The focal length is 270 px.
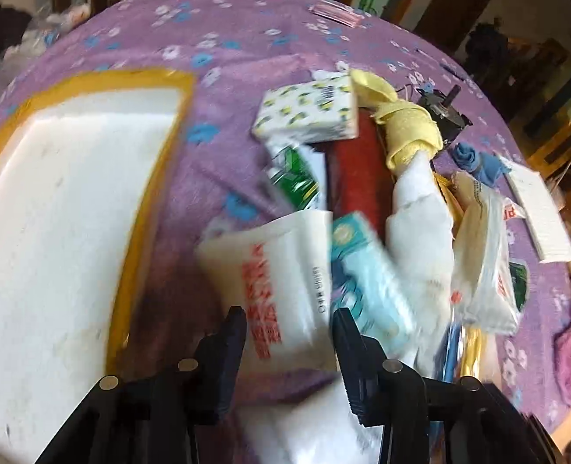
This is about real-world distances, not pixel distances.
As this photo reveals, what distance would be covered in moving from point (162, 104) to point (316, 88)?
0.121m

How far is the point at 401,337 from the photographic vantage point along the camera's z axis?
121mm

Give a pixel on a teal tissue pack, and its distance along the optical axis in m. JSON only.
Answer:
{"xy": [368, 280], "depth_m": 0.126}

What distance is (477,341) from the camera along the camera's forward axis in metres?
0.115

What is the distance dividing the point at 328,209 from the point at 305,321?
0.311ft

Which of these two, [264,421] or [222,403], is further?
[264,421]

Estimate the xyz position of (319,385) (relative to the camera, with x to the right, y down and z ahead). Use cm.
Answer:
(1.9, 8.5, 13.2)

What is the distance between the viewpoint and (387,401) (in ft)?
0.208

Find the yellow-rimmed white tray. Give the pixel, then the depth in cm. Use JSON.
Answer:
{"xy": [147, 201], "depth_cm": 10.9}

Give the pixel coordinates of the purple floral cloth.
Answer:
(221,22)

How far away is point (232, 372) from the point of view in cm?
7.9

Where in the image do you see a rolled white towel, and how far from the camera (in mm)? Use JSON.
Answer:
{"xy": [421, 236], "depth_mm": 137}

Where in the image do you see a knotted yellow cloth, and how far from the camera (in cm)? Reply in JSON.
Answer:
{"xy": [406, 131], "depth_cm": 17.2}

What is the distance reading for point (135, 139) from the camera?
0.585ft

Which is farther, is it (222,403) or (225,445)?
(225,445)

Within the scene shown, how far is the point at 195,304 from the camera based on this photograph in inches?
5.38

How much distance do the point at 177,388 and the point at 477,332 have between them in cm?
15.3

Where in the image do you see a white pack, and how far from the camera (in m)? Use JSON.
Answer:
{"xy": [274, 285], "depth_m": 0.114}

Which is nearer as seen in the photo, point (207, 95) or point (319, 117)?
point (319, 117)

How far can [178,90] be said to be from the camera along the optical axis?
0.175 meters

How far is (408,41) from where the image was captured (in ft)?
1.631

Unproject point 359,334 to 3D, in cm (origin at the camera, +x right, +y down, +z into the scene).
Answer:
(2.8, 3.8, 9.2)

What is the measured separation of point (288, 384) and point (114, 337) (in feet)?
0.304
